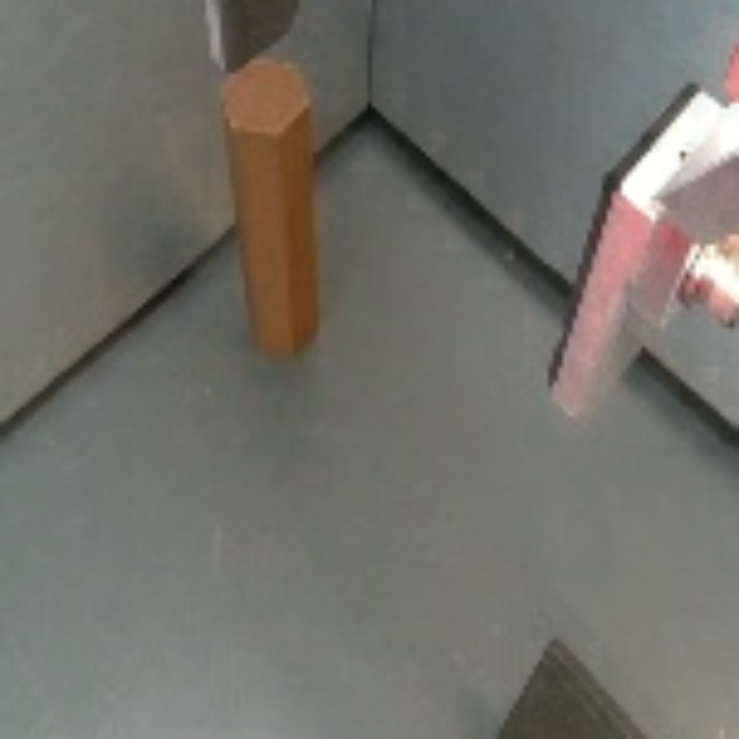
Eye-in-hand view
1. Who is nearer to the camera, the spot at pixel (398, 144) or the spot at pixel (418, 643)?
The spot at pixel (418, 643)
